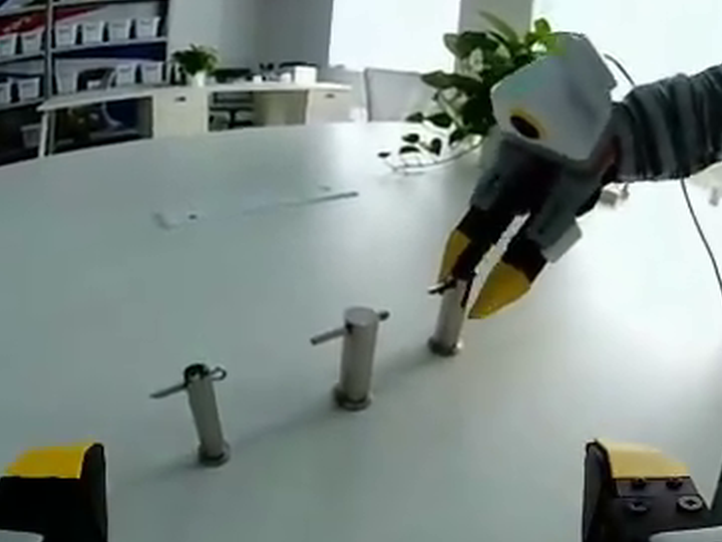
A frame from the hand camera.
need distance the point at (509, 421) to the point at (284, 317)
In cm, please. Don't use digits. nineteen centimetres
How much distance lies between the point at (8, 132) and the point at (505, 505), point to point? In cm, please. Don't use digits. five hundred fifty-one centimetres
Need depth of the point at (284, 317) from the camera. In cm, please. Don't use digits. thirty-four centimetres
For my depth test, please say which of the point at (358, 194) and the point at (477, 505) is the farther object. the point at (358, 194)
How far does the camera sit from the point at (8, 132)? In cm, please. Don't use digits. three hundred forty-two centimetres
Which is nearer to the camera, would you say: the point at (505, 505) or the point at (509, 421)? the point at (505, 505)
Measure the straight-line distance from the point at (477, 505) to the point at (358, 194). In cm, please. Don't use digits. fifty-one centimetres
